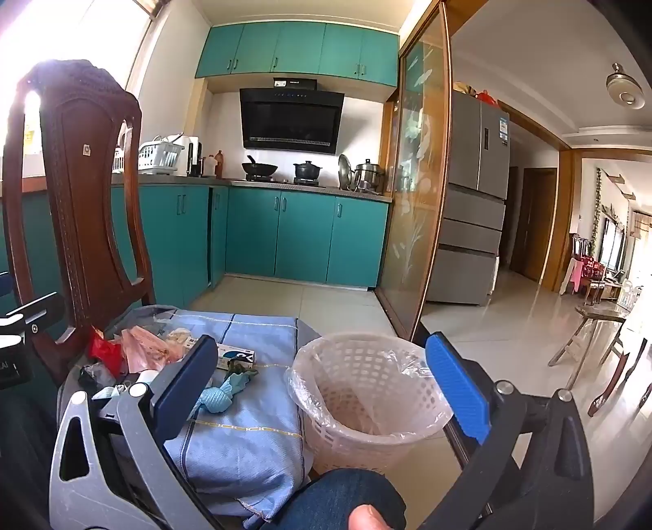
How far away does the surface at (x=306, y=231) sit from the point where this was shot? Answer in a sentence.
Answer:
The range from the camera to the surface at (x=306, y=231) is 193 cm.
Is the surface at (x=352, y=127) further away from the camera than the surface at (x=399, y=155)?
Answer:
yes
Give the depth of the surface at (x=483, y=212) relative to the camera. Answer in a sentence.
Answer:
The estimated depth of the surface at (x=483, y=212) from the camera is 174 cm.
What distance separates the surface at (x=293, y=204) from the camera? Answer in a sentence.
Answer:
The depth of the surface at (x=293, y=204) is 187 cm.
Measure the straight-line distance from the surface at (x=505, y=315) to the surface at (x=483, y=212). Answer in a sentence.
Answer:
distance from the surface at (x=505, y=315) to the surface at (x=483, y=212) is roughly 98 cm
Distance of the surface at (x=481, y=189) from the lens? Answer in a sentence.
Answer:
In camera coordinates, the surface at (x=481, y=189) has a depth of 169 cm.
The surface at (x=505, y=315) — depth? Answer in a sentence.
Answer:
The surface at (x=505, y=315) lies at roughly 184 cm from the camera.
